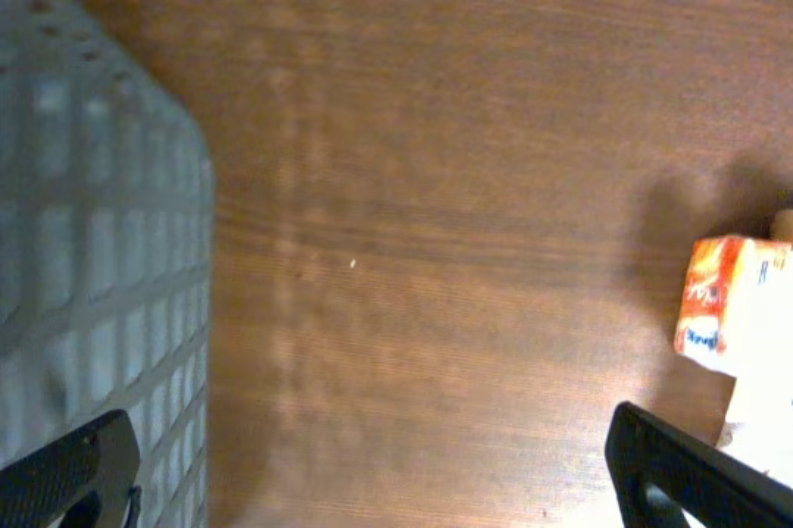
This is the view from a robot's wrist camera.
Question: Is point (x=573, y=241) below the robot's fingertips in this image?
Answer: No

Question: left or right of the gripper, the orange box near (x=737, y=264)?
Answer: Right

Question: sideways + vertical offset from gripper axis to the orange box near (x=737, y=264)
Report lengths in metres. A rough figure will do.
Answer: 0.20 metres to the right, 0.04 metres down

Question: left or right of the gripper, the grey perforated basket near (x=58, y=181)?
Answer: Left

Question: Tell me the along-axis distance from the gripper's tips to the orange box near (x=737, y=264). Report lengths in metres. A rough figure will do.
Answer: 0.17 metres

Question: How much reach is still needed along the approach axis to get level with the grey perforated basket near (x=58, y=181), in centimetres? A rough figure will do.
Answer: 6 centimetres

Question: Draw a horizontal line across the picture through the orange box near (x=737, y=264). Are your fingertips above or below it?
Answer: Below

